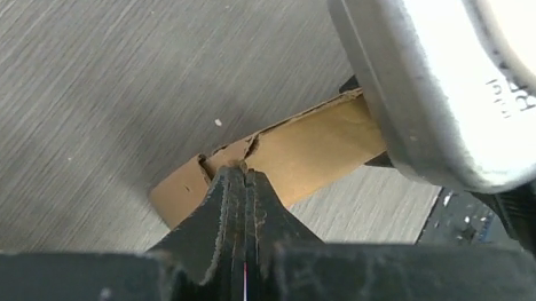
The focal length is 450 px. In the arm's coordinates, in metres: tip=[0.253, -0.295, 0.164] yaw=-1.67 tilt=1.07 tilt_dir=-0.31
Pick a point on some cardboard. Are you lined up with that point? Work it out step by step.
Cardboard: at (323, 143)
Spot straight below the gripper: (243, 178)
Error right in the image ≈ 0.037 m
Error up in the image ≈ 0.015 m
Image right, in the arm's axes = (cos(yaw), sin(yaw)) = (cos(-1.67), sin(-1.67)) = (-0.099, -0.995)
Image up, in the arm's axes = (-sin(yaw), cos(yaw)) = (0.995, -0.099)
Move = error right · image right + error up · image up = 0.037 · (-0.099, -0.995) + 0.015 · (0.995, -0.099) = (0.011, -0.038) m
Goal = tip + move = (0.253, -0.295) + (0.011, -0.038) = (0.264, -0.333) m
Distance to move = √(0.011² + (-0.038)²) = 0.040 m
Lined up (within 0.02 m)? 0.040 ≥ 0.02, so no
